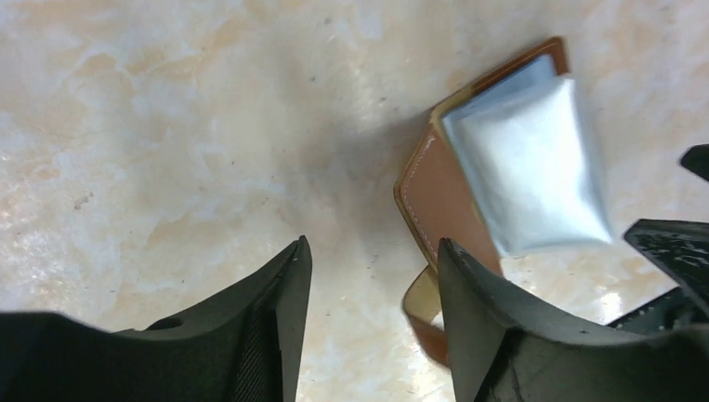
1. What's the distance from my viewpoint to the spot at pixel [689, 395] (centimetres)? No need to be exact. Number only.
3
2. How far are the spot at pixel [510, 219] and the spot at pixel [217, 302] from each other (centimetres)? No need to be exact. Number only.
18
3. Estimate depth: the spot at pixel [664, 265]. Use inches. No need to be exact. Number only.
6
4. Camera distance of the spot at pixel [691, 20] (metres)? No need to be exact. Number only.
0.25
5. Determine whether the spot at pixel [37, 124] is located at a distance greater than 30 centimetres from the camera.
Nope
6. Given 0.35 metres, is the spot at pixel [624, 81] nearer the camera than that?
Yep
